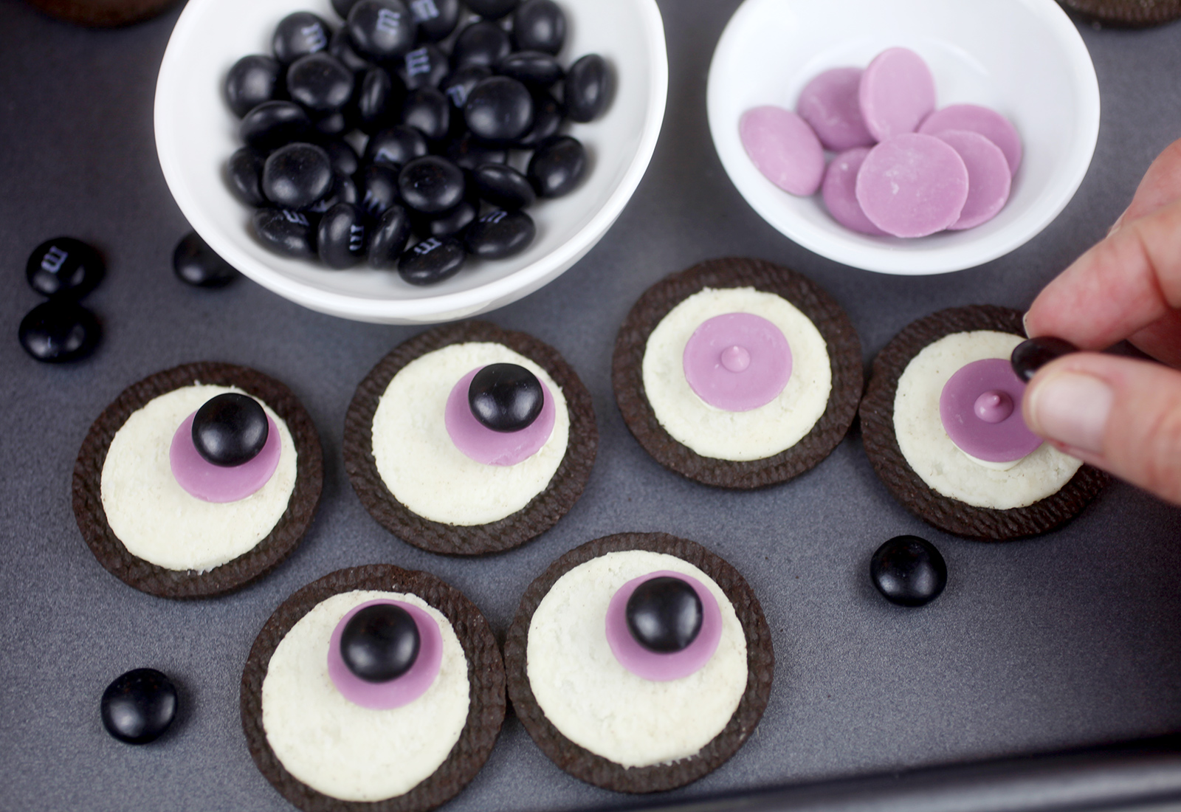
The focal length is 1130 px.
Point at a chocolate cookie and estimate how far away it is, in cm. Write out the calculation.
Location: (653, 772)
Endpoints: (521, 720), (765, 621)
Apparent size = sqrt((765 - 521)^2 + (720 - 621)^2) = 263 px
True size: about 4.4 cm
Distance = focal length * true size / apparent size = 1130 * 4.4 / 263 = 18.9 cm
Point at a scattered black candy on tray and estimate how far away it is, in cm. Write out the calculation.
Location: (909, 571)
Endpoints: (869, 559), (946, 583)
Apparent size = sqrt((946 - 869)^2 + (583 - 559)^2) = 81 px
True size: about 1.4 cm
Distance = focal length * true size / apparent size = 1130 * 1.4 / 81 = 19.5 cm
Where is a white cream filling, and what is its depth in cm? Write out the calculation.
Location: (611, 687)
Endpoints: (537, 607), (720, 732)
Apparent size = sqrt((720 - 537)^2 + (732 - 607)^2) = 222 px
True size: about 3.7 cm
Distance = focal length * true size / apparent size = 1130 * 3.7 / 222 = 18.8 cm
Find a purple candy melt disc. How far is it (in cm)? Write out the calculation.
Location: (399, 683)
Endpoints: (334, 685), (442, 641)
Apparent size = sqrt((442 - 334)^2 + (685 - 641)^2) = 117 px
True size: about 1.9 cm
Distance = focal length * true size / apparent size = 1130 * 1.9 / 117 = 18.4 cm
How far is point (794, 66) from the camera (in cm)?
22.0
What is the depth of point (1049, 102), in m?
0.206
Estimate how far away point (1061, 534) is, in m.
0.204
